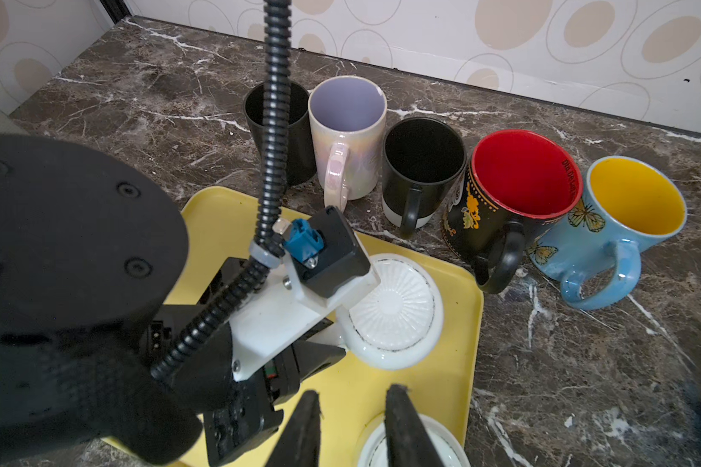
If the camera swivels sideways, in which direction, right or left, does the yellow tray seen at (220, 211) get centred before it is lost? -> left
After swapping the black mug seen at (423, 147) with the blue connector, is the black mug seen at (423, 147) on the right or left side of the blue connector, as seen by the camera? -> left
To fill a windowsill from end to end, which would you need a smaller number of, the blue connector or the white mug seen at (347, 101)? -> the white mug
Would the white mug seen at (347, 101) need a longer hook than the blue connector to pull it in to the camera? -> yes
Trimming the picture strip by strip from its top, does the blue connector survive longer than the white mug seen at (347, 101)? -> yes
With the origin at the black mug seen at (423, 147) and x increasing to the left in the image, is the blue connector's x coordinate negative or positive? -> positive
